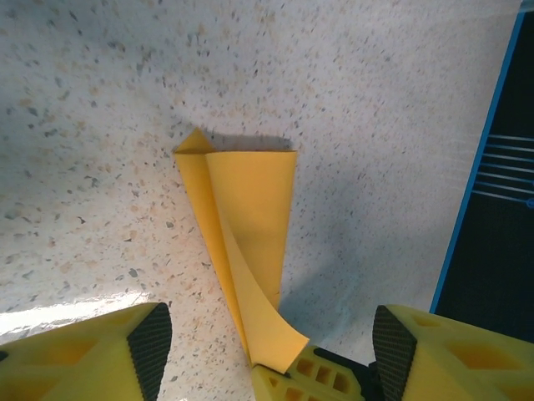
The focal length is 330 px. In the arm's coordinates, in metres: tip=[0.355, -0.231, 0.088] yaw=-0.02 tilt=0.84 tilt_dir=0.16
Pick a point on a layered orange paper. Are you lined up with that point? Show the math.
Layered orange paper: pixel (239, 191)
Going straight down, the gripper lands at: (141, 237)
Error right in the image ≈ 0.052 m
Error up in the image ≈ 0.011 m
Image right, in the arm's axes = (cos(yaw), sin(yaw)) = (cos(-0.02), sin(-0.02)) = (1.000, -0.020)
Image up, in the arm's axes = (-sin(yaw), cos(yaw)) = (0.020, 1.000)
Move = error right · image right + error up · image up = 0.052 · (1.000, -0.020) + 0.011 · (0.020, 1.000) = (0.052, 0.010) m
Goal = tip + move = (0.355, -0.231) + (0.052, 0.010) = (0.407, -0.221) m
Distance to move = √(0.052² + 0.010²) = 0.053 m
Lined up (within 0.02 m)? 0.053 ≥ 0.02, so no
